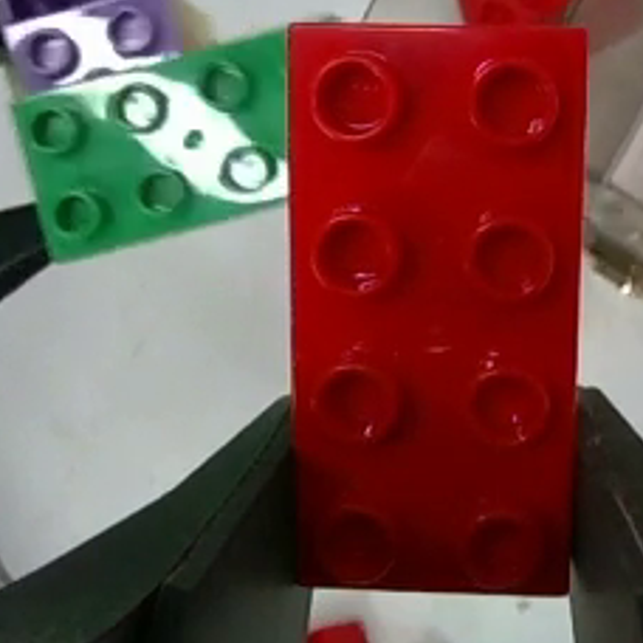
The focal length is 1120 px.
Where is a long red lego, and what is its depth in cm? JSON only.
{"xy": [435, 136], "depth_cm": 11.5}
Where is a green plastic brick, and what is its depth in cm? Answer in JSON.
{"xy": [159, 150], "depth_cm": 21.1}
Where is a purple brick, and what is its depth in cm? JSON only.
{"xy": [86, 4], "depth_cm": 22.0}
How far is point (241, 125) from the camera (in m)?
0.21
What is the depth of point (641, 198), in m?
0.38
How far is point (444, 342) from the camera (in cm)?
12.0
